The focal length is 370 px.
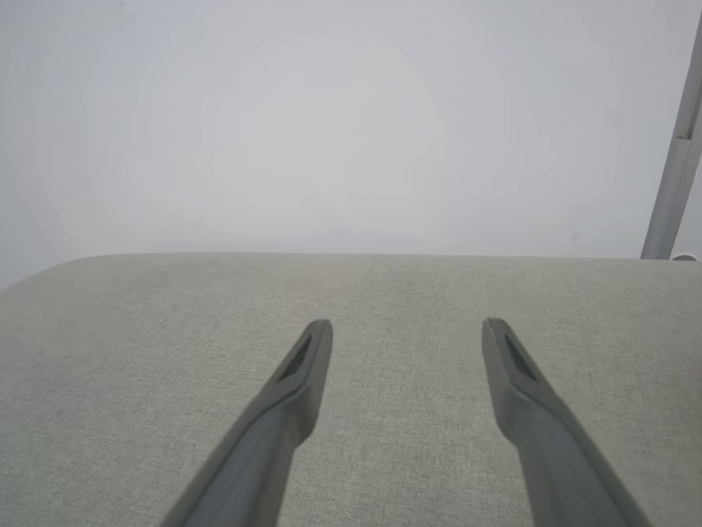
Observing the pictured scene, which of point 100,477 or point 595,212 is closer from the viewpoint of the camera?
point 100,477

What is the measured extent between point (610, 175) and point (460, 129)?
9.44 inches

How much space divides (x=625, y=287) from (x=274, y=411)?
1.241ft

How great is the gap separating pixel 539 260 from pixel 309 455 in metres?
0.308

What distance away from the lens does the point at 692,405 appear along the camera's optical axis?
21.1 centimetres

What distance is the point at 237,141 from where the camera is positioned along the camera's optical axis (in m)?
0.659

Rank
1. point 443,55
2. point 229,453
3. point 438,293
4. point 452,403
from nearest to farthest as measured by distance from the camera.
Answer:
point 229,453 < point 452,403 < point 438,293 < point 443,55

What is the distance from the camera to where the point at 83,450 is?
0.925 ft

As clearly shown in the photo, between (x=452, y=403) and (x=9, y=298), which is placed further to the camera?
(x=9, y=298)

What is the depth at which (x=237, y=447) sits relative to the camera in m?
0.071

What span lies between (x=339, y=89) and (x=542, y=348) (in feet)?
1.570

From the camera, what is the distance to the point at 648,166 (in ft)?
1.613

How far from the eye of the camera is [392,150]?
599 millimetres

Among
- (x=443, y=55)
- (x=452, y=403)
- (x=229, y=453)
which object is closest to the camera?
(x=229, y=453)

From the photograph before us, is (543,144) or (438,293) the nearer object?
(438,293)

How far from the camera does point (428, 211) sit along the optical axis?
24.95 inches

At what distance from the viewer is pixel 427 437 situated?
23.1 cm

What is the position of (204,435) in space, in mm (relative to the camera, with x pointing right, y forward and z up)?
(-101, 270, -120)

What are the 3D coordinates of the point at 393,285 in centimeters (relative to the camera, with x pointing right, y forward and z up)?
(4.6, 39.2, -2.5)

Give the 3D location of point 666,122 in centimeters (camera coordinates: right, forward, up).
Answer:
(43.9, 45.8, 19.8)

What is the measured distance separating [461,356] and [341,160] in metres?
0.437

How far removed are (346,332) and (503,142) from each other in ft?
1.311

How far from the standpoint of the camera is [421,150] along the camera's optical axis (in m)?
0.586
